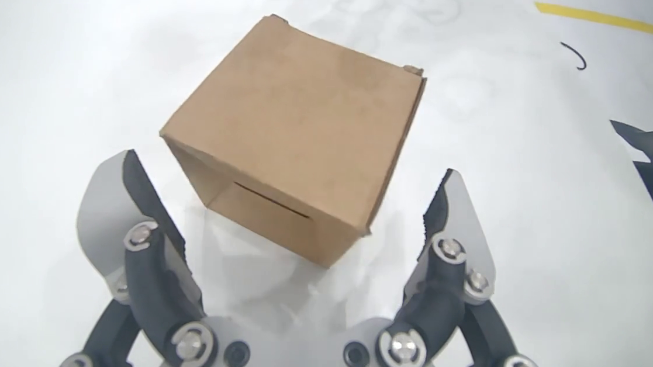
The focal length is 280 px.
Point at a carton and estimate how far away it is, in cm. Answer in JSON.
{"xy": [299, 148], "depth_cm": 9.6}
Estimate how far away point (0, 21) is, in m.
0.23
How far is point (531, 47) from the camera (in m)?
0.28
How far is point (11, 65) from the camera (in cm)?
20.8
